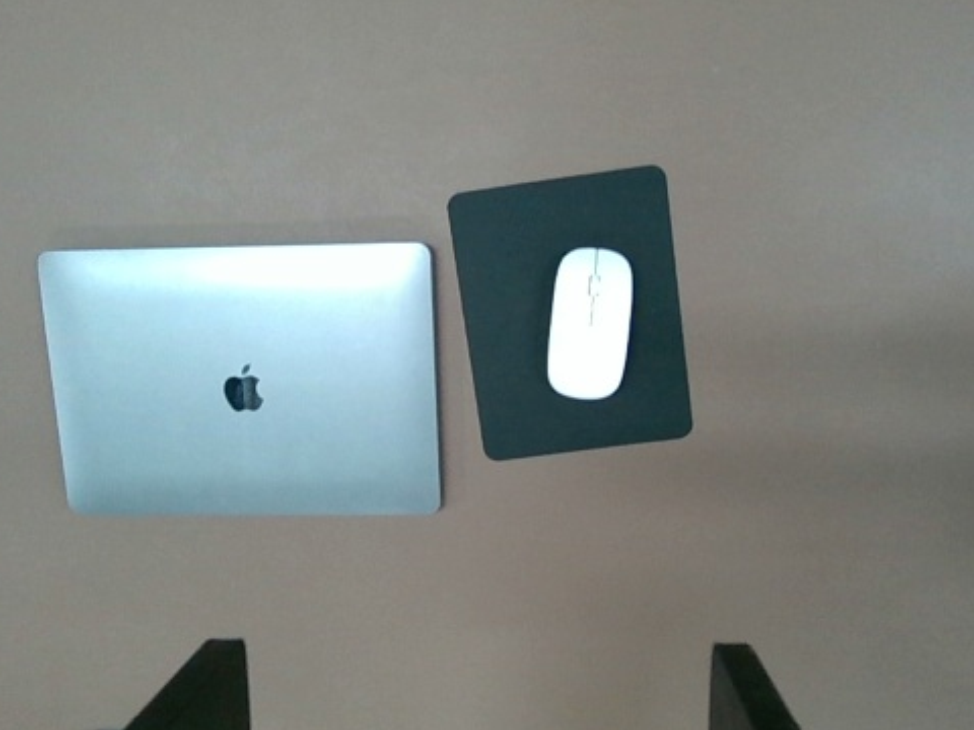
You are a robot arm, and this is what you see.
Of the silver laptop at column 248, row 378 and the white mouse at column 595, row 276, the larger object in real life is the silver laptop.
The white mouse at column 595, row 276, compared to the silver laptop at column 248, row 378, appears on the right side in the image.
